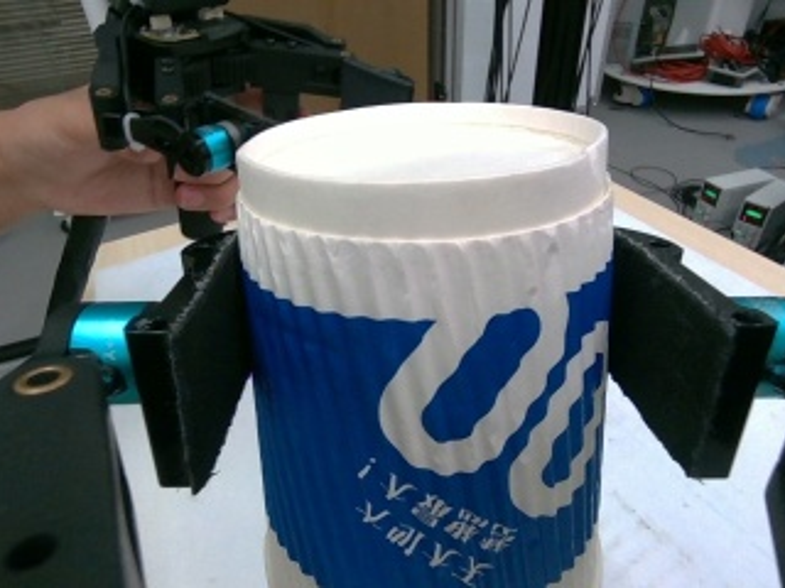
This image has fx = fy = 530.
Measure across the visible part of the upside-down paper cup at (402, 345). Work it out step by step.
Actual span ≈ 5.7 cm
Endpoints: (253, 345), (607, 345)
Span in the image = 607 - 253 = 354 px
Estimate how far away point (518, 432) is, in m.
0.08
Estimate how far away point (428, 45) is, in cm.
197.5
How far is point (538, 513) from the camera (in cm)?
8.4
